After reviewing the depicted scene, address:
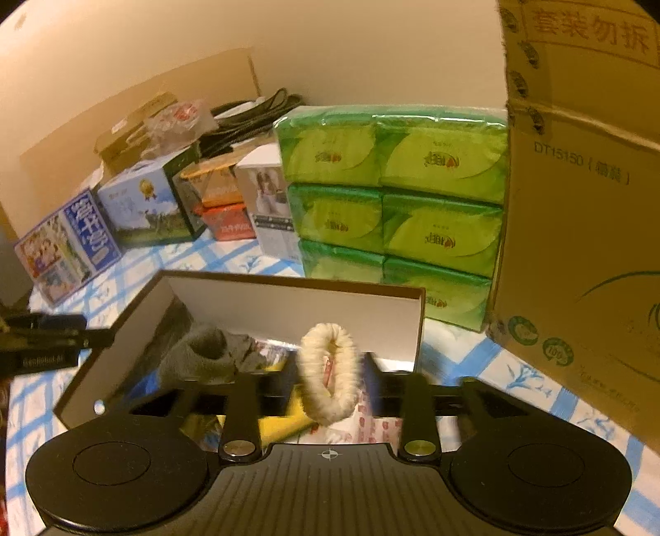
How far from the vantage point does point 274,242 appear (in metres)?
0.526

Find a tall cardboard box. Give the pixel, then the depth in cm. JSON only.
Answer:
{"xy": [586, 205], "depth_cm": 16.3}

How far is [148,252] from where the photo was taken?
69.4 centimetres

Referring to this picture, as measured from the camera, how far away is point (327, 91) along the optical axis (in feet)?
3.488

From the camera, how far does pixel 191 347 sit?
29.8 centimetres

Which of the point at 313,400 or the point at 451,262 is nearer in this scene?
the point at 313,400

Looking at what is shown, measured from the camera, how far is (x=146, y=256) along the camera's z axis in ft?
2.239

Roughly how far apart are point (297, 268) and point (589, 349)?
43.9 cm

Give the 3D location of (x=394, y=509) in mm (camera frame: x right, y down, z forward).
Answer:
(11, 38, 41)

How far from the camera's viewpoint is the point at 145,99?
1088mm

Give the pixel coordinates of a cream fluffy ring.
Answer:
[328, 377]

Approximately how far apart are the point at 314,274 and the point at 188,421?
0.386 metres

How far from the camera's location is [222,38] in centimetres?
118.1

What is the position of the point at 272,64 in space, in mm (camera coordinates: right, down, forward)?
(-271, -1065, 1200)

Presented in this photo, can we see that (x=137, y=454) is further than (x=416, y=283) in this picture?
No

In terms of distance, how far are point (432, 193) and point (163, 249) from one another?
65.0 centimetres

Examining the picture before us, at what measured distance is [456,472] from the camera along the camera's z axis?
48 millimetres

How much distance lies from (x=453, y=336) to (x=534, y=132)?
0.251 m

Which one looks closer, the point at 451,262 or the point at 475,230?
the point at 475,230
